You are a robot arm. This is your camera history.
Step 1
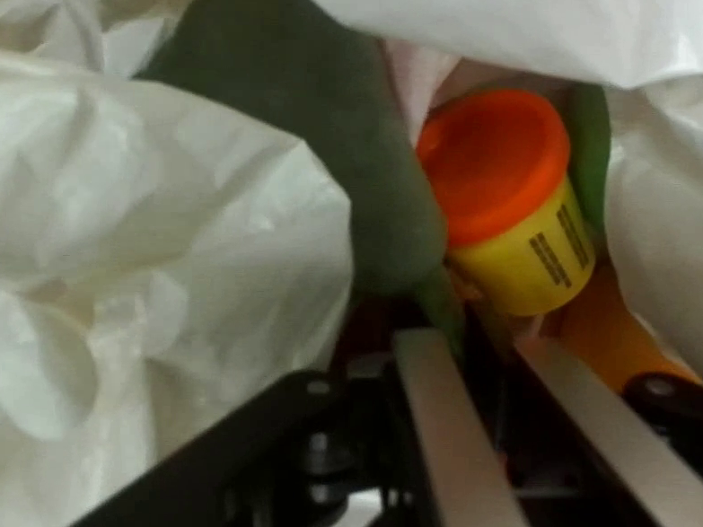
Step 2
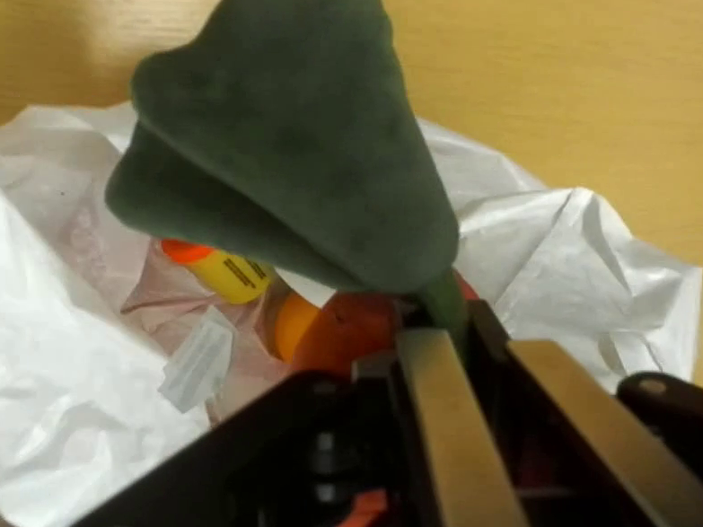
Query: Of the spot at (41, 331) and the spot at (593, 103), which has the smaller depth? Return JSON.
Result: {"estimate": "spot at (41, 331)"}
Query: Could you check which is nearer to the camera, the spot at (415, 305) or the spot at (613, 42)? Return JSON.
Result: {"estimate": "spot at (415, 305)"}
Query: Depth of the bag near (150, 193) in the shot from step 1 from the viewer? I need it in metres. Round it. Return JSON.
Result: {"estimate_m": 0.12}
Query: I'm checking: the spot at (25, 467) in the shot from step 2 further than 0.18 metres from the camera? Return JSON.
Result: {"estimate": true}
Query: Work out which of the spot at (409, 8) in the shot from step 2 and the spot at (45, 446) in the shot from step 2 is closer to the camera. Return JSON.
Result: {"estimate": "spot at (45, 446) in the shot from step 2"}
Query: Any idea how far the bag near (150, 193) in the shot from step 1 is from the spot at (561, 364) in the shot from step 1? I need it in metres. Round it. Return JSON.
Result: {"estimate_m": 0.09}
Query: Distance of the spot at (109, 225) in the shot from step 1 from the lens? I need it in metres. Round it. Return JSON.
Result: {"estimate_m": 0.13}
